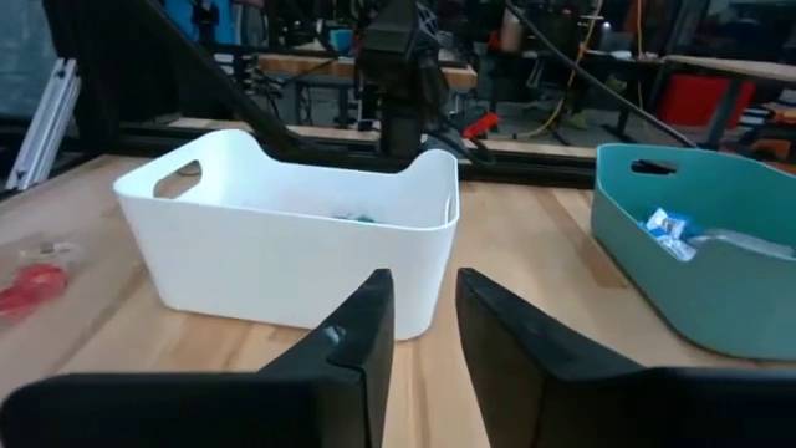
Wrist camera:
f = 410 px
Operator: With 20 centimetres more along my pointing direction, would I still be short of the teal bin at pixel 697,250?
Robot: no
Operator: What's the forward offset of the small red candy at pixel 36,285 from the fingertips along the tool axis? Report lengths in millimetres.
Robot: approx. 132 millimetres
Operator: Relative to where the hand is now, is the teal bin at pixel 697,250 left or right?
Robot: right
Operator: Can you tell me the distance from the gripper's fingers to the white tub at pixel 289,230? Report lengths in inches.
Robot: approx. 4.6 inches
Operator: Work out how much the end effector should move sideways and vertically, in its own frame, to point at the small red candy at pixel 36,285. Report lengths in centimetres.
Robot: left 24.3 centimetres; down 7.4 centimetres
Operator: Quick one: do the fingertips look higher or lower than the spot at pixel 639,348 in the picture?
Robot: higher
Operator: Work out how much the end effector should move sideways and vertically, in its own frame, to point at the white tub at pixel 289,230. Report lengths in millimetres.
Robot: left 65 millimetres; down 21 millimetres
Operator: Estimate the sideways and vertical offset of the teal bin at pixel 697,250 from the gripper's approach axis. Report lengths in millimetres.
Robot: right 166 millimetres; down 43 millimetres
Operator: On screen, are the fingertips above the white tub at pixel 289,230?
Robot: no
